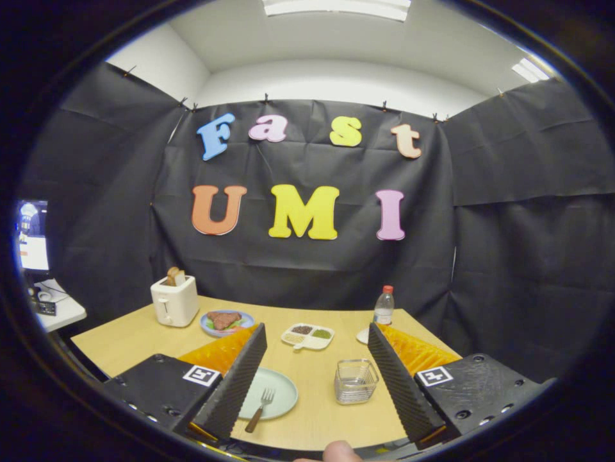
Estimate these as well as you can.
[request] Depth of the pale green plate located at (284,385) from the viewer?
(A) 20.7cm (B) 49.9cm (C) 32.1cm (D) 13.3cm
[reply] (C)
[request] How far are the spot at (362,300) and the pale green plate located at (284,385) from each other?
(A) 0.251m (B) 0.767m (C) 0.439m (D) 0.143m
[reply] (B)
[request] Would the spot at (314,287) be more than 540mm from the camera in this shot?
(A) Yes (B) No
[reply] (A)
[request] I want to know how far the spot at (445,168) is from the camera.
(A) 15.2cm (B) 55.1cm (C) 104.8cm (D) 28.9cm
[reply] (C)
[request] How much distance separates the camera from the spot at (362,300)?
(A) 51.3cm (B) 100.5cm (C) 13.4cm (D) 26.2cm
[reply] (B)
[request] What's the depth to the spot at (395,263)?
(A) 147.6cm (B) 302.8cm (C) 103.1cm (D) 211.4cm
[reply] (C)
